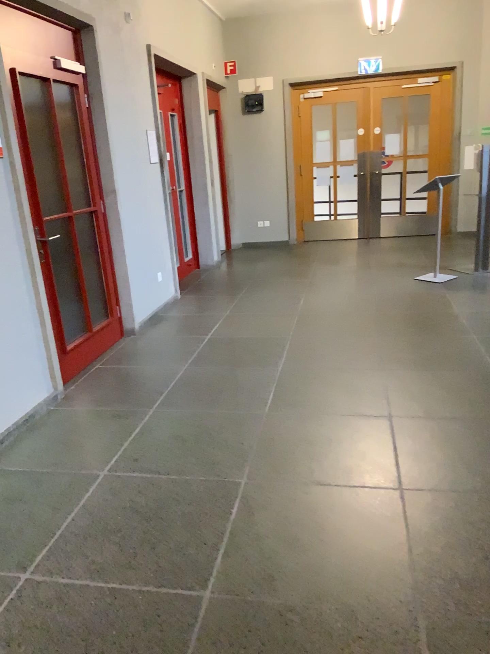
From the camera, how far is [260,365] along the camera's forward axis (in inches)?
150

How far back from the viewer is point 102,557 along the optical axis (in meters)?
2.04

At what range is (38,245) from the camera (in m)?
3.23

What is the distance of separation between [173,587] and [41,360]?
6.01 ft

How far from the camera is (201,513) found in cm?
226

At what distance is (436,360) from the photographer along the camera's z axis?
3.67 metres

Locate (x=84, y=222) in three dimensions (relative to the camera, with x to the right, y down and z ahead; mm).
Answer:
(-1181, -721, 4008)

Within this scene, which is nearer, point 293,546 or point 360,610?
point 360,610

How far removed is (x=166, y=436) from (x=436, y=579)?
1.54 metres

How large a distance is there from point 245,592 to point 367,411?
1.46 meters

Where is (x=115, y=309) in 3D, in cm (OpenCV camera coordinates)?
(-107, -9, 448)

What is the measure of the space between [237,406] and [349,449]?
2.59 ft

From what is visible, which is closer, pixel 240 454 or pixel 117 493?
pixel 117 493

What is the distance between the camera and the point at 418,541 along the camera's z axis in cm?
201

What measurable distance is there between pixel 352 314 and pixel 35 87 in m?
2.99

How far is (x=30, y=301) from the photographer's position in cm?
318

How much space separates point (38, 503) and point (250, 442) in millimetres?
1037

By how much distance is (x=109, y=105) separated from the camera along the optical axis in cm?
436

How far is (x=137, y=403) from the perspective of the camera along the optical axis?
3.34 meters

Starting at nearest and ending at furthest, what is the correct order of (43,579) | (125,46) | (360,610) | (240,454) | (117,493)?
(360,610) < (43,579) < (117,493) < (240,454) < (125,46)

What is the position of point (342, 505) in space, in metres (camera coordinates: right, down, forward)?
(0.41, 0.77, 2.24)

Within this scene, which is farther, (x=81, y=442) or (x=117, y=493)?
(x=81, y=442)

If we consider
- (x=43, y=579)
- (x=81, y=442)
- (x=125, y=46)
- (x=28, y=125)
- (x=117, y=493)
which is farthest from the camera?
(x=125, y=46)
